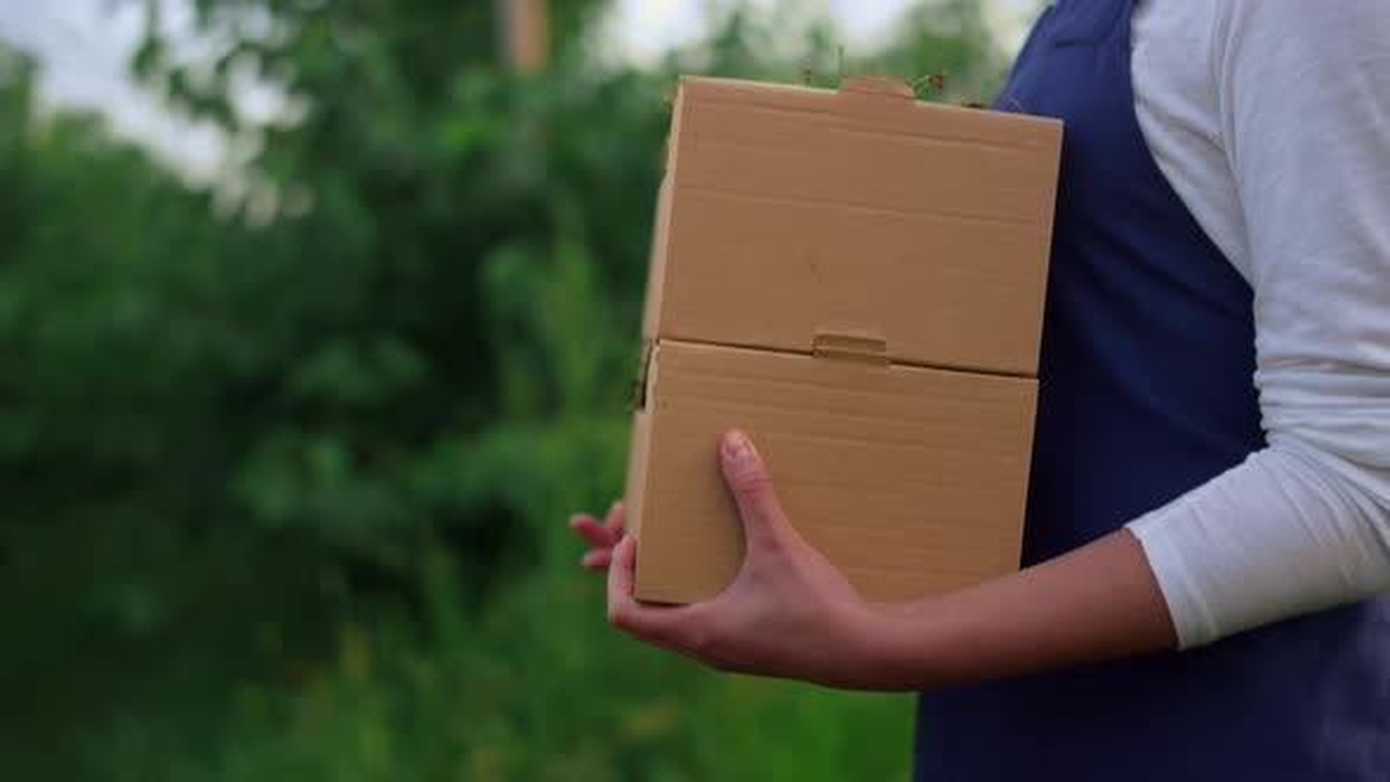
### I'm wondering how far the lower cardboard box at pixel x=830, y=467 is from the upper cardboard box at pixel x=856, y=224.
roughly 0.4 feet

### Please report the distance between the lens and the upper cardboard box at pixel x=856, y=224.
About 4.0 feet.

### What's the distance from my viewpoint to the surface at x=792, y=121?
Somewhere near 4.0 feet.

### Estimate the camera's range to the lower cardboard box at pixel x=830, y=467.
Close to 4.0 feet.

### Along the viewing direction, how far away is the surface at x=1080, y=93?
The surface at x=1080, y=93 sits about 4.0 feet away.

